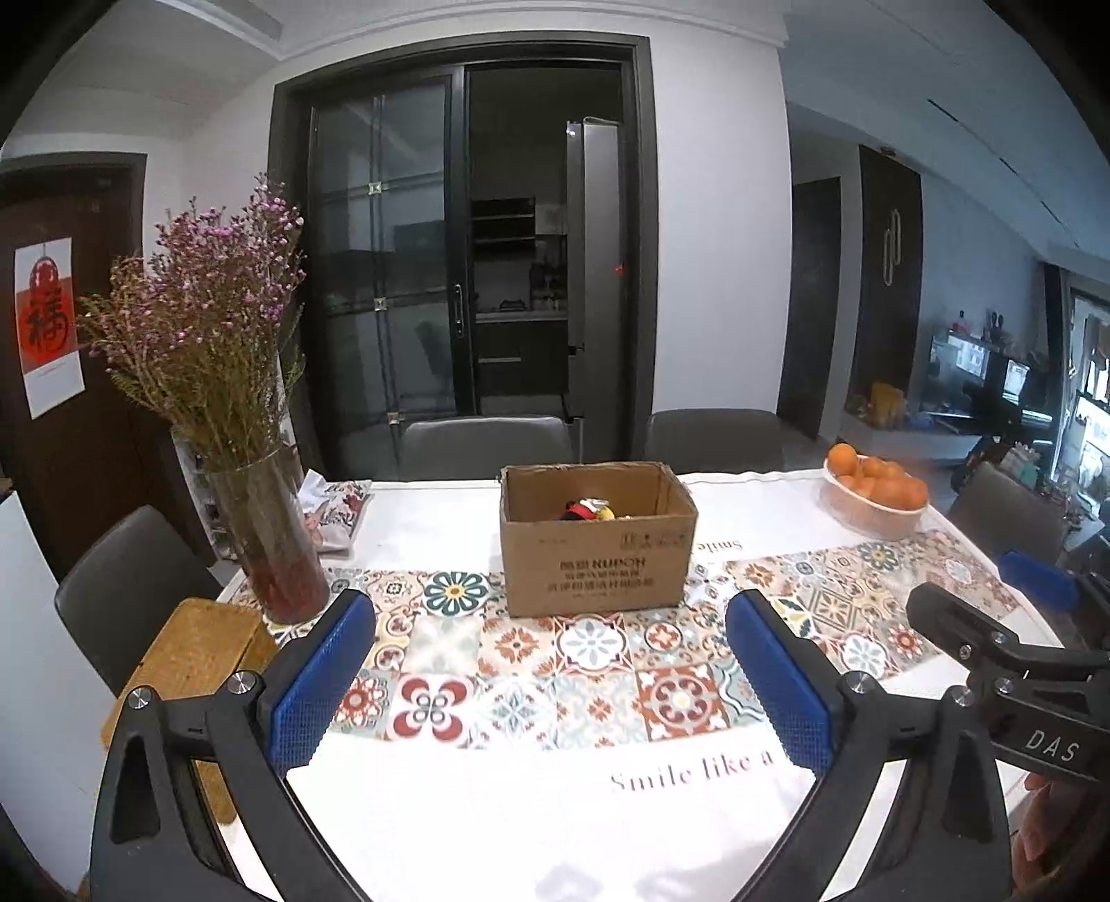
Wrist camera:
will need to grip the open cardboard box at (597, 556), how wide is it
9.0 inches.

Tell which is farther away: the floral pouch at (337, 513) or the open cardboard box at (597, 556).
The floral pouch.

